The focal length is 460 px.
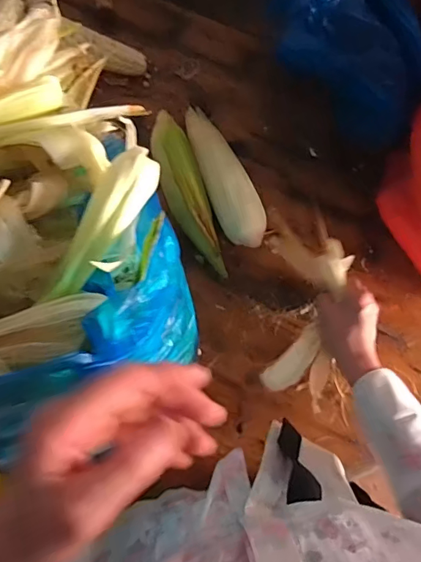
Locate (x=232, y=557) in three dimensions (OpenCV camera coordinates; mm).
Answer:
(12, 158, 282)

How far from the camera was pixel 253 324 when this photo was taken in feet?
2.066

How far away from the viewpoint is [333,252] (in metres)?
0.606

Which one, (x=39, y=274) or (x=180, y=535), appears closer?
(x=39, y=274)

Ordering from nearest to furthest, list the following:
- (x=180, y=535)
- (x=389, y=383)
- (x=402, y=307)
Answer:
(x=180, y=535), (x=389, y=383), (x=402, y=307)

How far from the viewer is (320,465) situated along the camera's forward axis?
53.2cm

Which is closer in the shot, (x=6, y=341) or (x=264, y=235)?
(x=6, y=341)

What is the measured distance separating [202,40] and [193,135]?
18.9cm

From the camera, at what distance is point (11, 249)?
359 mm

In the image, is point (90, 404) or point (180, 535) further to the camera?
point (180, 535)

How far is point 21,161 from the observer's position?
0.382 m

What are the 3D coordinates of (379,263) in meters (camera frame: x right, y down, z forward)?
(0.239, -0.027, 0.658)

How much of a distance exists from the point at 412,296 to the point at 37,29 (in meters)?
0.559

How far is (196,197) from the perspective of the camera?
0.611 metres

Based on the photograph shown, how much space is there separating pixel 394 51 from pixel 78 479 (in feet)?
1.772

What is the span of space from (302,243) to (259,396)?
21.2 centimetres

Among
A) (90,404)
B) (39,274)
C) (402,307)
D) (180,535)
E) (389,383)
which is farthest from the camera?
(402,307)

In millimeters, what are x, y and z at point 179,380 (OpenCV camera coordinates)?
(-18, 55, 268)

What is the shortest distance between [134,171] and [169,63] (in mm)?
438

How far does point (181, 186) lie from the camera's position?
2.003ft

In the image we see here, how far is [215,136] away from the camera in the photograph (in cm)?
63.9

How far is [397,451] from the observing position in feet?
1.535

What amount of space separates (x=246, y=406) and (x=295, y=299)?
0.508ft
